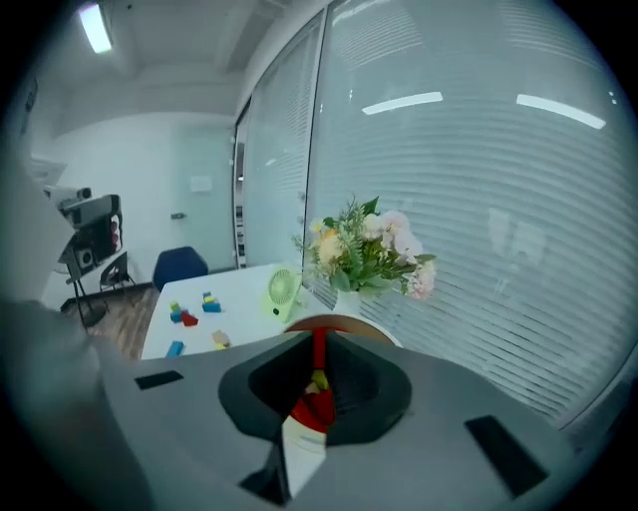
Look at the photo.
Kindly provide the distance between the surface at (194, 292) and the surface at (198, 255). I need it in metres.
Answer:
0.740 metres
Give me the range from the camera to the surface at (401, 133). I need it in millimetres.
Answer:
272 millimetres
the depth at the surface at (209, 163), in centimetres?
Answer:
163.4 centimetres
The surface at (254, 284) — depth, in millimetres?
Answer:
625 millimetres
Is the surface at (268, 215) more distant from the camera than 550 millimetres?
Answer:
yes
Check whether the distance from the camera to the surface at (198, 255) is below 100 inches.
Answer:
yes
